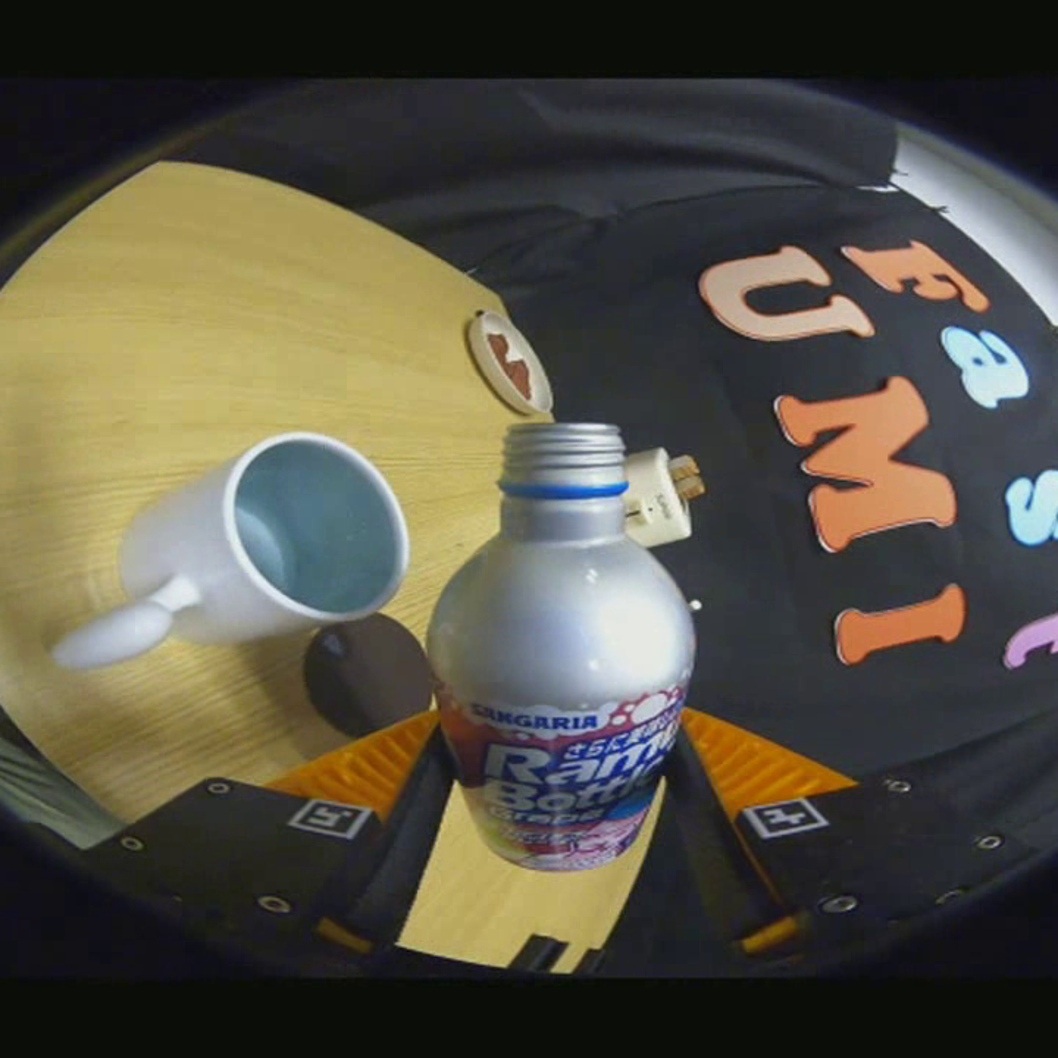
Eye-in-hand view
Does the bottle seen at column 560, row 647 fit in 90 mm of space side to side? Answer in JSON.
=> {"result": true}
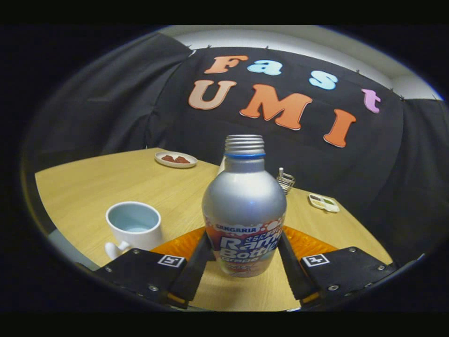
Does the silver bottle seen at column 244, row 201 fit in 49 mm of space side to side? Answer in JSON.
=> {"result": false}
